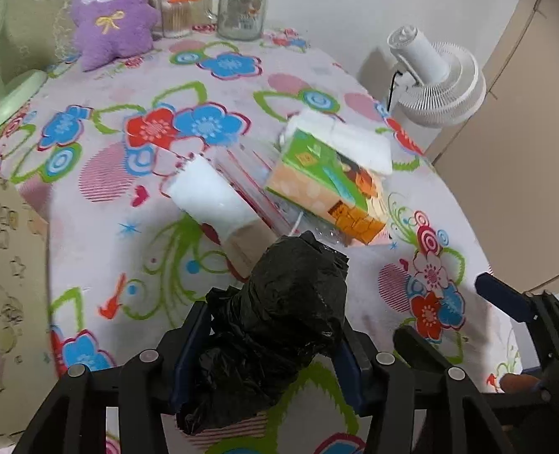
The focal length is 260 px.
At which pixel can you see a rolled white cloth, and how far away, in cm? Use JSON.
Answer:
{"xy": [212, 195], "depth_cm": 15.9}

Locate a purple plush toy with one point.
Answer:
[111,12]

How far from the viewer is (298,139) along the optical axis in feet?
0.49

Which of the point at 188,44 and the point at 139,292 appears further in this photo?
the point at 188,44

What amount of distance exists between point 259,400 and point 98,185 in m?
0.19

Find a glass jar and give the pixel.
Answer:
[243,3]

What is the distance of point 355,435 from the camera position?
115mm

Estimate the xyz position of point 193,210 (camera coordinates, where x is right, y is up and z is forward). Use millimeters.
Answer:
(-55, 11, 159)

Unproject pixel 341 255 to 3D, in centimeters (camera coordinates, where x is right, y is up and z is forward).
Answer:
(2.8, -1.3, 11.5)

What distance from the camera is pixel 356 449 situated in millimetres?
110

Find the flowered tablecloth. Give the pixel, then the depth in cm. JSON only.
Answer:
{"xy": [103, 208], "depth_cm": 15.8}

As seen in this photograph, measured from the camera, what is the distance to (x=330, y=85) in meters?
0.30

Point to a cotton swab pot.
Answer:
(178,14)

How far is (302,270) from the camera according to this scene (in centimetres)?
9.7

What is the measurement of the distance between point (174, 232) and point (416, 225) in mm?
194

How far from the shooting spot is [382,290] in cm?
16.7

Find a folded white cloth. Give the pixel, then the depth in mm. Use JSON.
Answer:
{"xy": [353, 137], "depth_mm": 190}

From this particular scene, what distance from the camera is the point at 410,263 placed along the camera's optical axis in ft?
0.60

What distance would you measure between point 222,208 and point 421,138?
122.9 centimetres

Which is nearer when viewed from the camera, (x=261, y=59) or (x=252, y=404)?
(x=252, y=404)

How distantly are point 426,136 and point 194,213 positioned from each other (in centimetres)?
125.1

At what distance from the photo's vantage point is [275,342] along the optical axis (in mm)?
91

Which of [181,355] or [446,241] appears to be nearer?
[181,355]
